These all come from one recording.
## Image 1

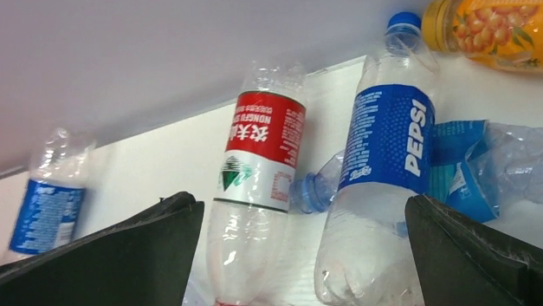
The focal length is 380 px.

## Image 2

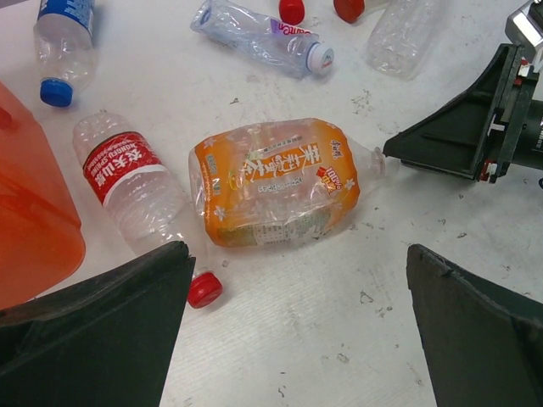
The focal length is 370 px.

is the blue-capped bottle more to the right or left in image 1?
right
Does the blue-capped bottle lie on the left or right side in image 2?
left
